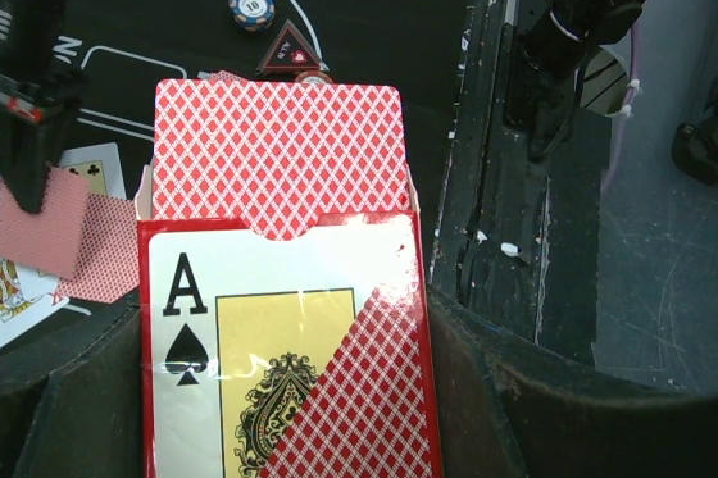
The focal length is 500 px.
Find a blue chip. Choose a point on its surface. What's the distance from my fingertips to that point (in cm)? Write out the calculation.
Where the fingertips would meet: at (291, 286), depth ≈ 14.9 cm
Blue chip: at (251, 3), depth ≈ 48.1 cm
Ahead = object depth − fingertip depth = 48.1 − 14.9 = 33.2 cm
Right of the fingertips ≈ -4.3 cm
Down from the fingertips ≈ -23.1 cm
Distance = √(ahead² + right² + down²) = √(33.2² + (-4.3)² + (-23.1)²) = 40.7 cm
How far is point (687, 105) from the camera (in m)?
0.532
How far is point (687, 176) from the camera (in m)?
0.511
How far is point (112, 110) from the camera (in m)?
0.449
